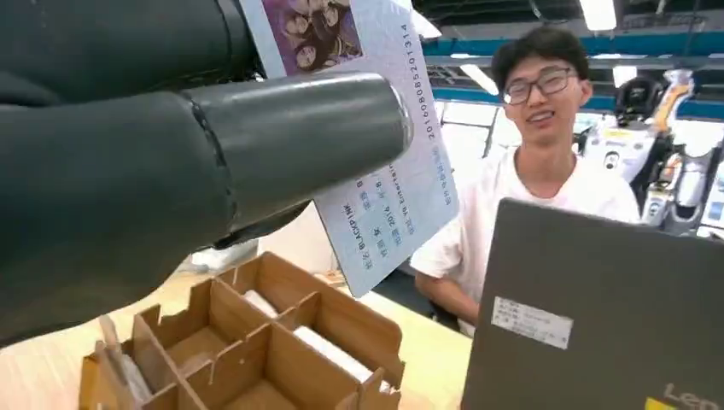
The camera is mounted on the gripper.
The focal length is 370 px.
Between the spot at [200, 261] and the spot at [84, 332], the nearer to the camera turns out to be the spot at [84, 332].
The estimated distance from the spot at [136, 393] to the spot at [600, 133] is 73.5 in.
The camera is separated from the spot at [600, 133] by 63.7 in.
